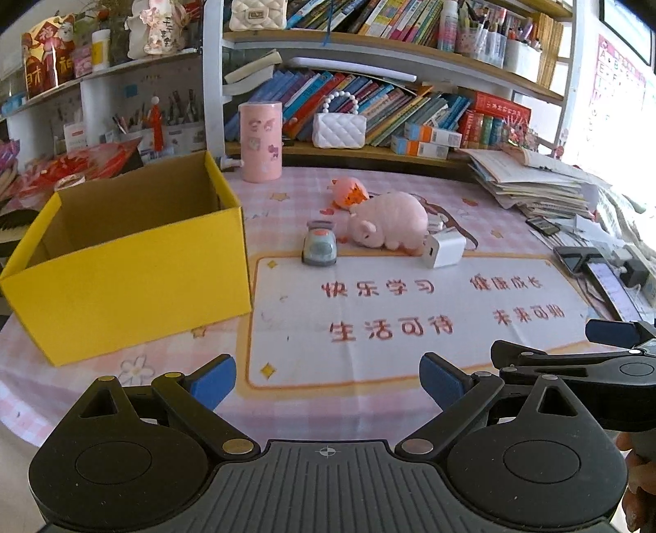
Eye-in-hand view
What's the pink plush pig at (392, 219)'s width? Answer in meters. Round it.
0.10
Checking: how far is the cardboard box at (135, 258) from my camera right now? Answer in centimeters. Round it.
21
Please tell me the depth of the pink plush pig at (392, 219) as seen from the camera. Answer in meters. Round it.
0.38
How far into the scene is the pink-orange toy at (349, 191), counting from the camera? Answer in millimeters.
479
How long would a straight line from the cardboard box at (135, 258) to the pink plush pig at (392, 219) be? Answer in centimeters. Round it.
30
